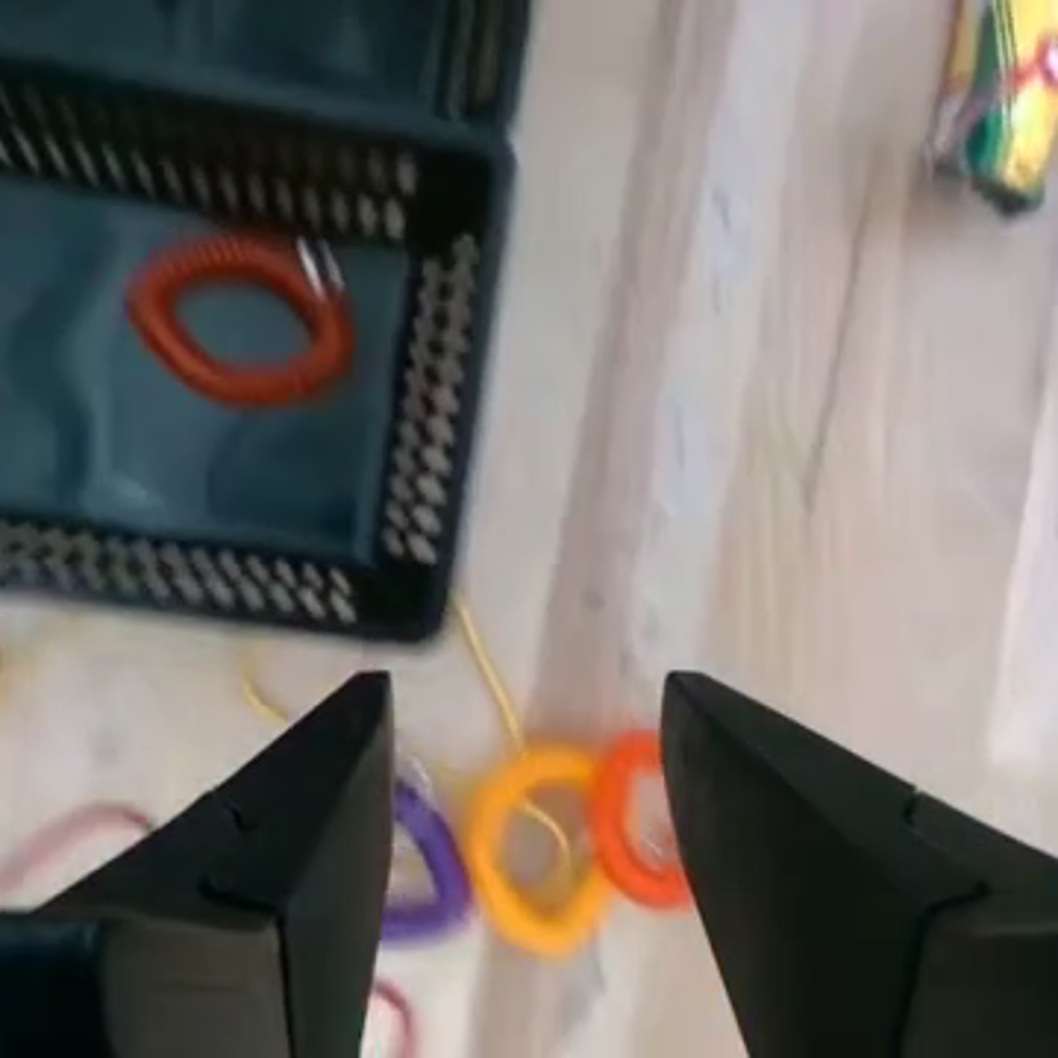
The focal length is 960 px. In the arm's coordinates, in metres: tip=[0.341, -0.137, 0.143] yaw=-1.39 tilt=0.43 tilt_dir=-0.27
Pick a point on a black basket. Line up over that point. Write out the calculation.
Black basket: pixel (445, 324)
Going straight down, the gripper lands at: (398, 643)
Gap right in the image ≈ 0.014 m
Gap up in the image ≈ 0.073 m
Image right, in the arm's axes = (cos(yaw), sin(yaw)) = (cos(-1.39), sin(-1.39)) = (0.180, -0.984)
Image up, in the arm's axes = (-sin(yaw), cos(yaw)) = (0.984, 0.180)
Move = gap right * image right + gap up * image up = 0.014 * (0.180, -0.984) + 0.073 * (0.984, 0.180) = (0.074, -0.001) m
New position = tip + move = (0.341, -0.137) + (0.074, -0.001) = (0.415, -0.138) m
Distance to move = sqrt(0.074^2 + (-0.001)^2) = 0.074 m
Lined up before moving (within 0.02 m)? 0.074 >= 0.02, so no
